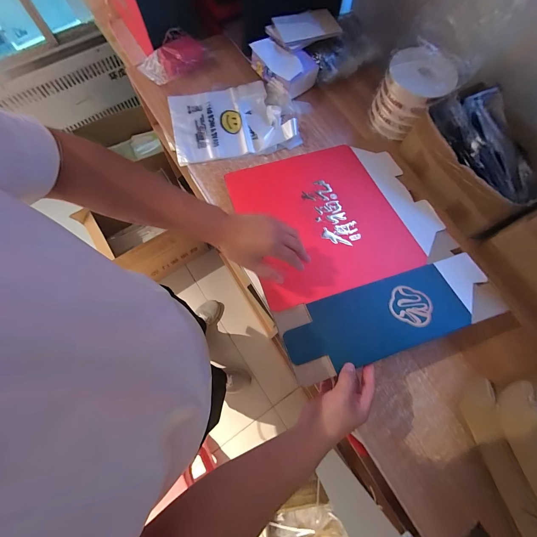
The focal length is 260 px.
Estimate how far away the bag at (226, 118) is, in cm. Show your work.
Edges: (174, 140), (296, 118)
Real size: about 29.8 cm
Size in the image = sqrt((296 - 174)^2 + (140 - 118)^2) = 124 px
Distance from the camera = focal length * real size / size in the image = 260 * 29.8 / 124 = 62.5 cm
